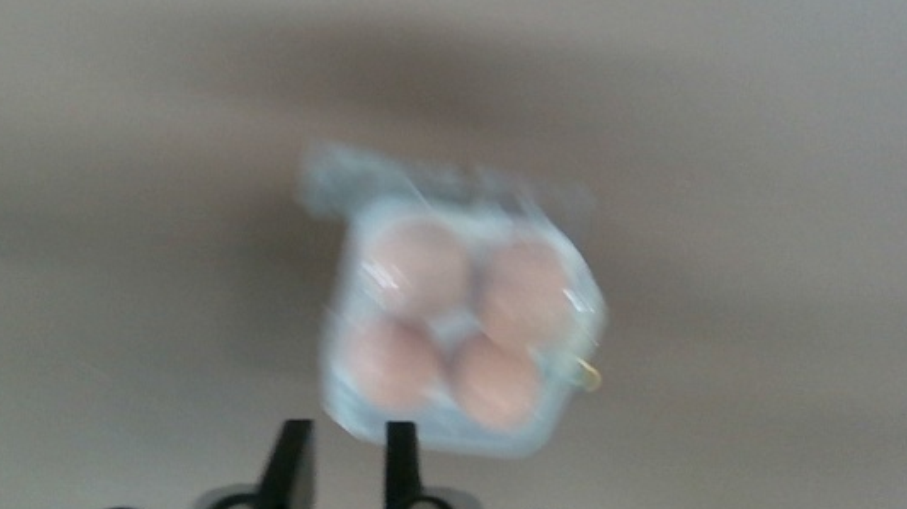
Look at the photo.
Left of the end effector or right of it, where's the brown egg located at (496, 382)? -> Right, that's it.
how far forward must the claw go to be level with the brown egg located at (496, 382) -> About 0.125 m along the axis.
